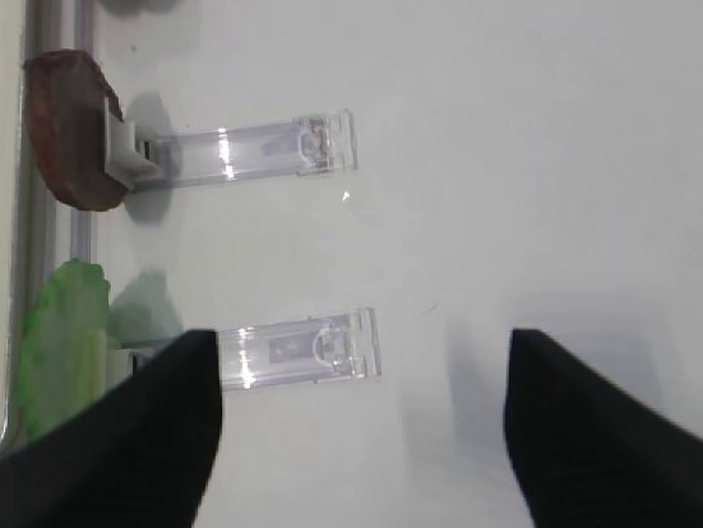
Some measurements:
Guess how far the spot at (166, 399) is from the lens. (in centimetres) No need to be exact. Approximately 9 cm
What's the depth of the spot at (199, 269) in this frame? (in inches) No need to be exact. Approximately 15 in
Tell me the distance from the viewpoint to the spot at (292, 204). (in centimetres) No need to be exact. Approximately 38 cm
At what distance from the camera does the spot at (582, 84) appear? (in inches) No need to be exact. Approximately 15 in
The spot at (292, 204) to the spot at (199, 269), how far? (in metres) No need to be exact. Approximately 0.07 m
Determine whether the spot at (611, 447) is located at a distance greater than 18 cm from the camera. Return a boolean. False
